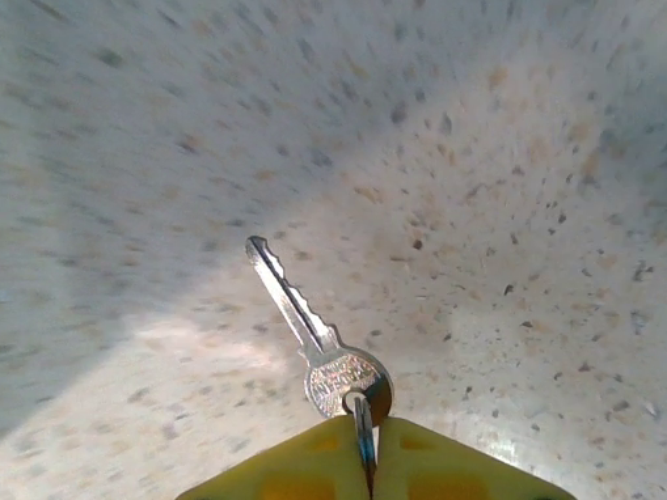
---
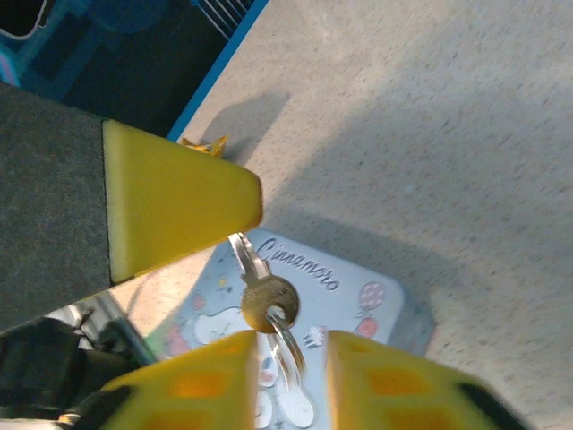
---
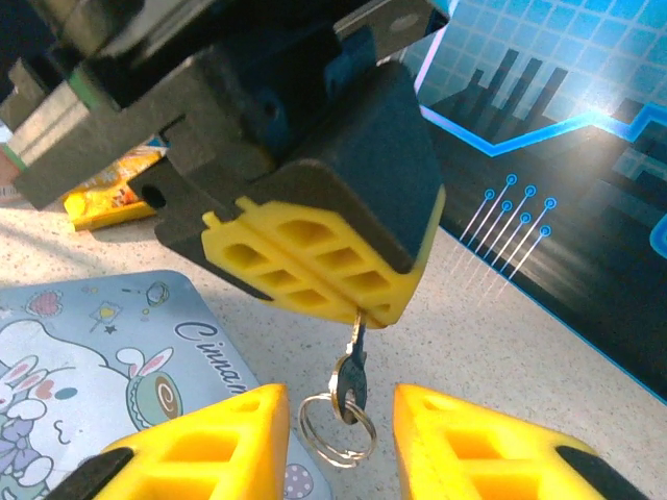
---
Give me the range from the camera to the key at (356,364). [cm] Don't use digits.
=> eleven centimetres
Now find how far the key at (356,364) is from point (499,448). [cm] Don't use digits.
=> four centimetres
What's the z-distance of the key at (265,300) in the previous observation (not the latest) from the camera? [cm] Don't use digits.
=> ten centimetres
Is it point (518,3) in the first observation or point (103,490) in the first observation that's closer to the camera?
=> point (518,3) in the first observation
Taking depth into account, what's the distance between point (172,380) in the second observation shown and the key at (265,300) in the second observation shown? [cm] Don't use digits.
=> three centimetres
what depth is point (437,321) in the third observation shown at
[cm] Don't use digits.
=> forty-seven centimetres
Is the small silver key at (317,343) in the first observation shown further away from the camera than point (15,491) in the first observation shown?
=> no
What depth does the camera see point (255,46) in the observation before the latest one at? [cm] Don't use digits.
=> sixty-two centimetres
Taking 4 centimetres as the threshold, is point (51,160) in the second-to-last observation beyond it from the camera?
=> yes
